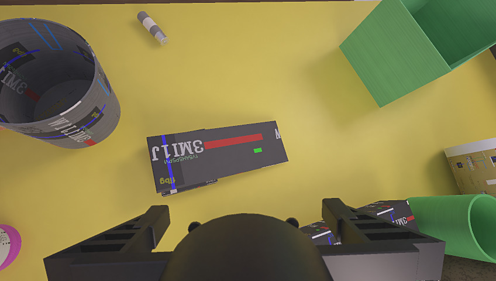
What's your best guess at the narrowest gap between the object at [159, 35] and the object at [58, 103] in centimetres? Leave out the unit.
9
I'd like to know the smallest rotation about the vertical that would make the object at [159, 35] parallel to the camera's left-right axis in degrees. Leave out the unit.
47
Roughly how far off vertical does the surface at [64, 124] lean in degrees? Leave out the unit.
3
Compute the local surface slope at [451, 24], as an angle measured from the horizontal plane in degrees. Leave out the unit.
90
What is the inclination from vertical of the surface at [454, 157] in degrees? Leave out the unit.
16
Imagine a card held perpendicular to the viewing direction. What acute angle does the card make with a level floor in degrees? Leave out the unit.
22
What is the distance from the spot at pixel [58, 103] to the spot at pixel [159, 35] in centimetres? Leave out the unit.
15
